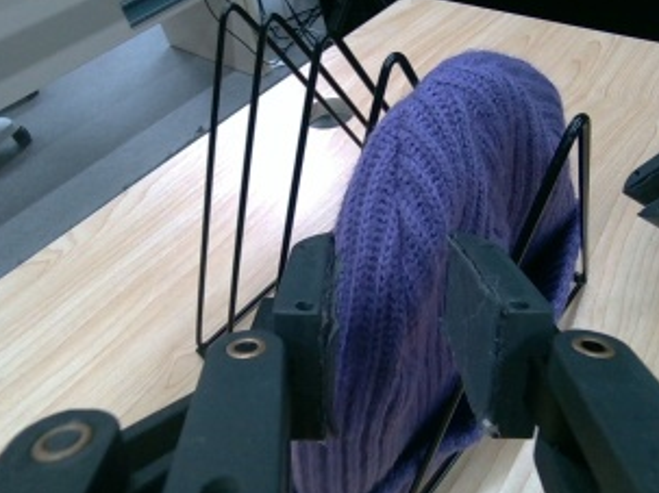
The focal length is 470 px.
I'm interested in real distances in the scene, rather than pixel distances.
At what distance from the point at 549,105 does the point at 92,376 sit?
298 mm

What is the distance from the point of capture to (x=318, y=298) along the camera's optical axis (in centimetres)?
7.8

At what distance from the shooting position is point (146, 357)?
305 mm

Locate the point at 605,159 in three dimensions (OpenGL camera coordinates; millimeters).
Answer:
(212, 67, -353)

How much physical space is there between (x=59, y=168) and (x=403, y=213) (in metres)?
1.592

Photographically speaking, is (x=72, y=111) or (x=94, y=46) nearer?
(x=94, y=46)

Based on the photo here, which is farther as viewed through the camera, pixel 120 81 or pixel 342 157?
pixel 120 81

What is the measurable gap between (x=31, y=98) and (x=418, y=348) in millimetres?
2059

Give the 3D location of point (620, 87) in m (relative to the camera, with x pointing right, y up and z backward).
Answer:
(0.256, 0.139, -0.403)

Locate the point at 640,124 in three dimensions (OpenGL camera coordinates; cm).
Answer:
(25.1, 9.8, -37.0)

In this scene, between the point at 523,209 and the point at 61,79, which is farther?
the point at 61,79

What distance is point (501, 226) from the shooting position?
148 millimetres

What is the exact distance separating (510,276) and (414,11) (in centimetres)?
54.7

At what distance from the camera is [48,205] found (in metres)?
1.347

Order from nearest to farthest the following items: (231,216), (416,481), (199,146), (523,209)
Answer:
1. (523,209)
2. (416,481)
3. (231,216)
4. (199,146)

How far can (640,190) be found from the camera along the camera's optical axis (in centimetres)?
24.6

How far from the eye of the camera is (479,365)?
0.082 m

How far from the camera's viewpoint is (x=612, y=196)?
12.96 inches

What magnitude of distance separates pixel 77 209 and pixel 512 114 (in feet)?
4.595

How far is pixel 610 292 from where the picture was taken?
0.282 metres

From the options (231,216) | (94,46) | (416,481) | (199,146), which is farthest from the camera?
(94,46)

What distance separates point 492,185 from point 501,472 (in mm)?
164

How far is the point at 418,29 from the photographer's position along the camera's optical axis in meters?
0.520
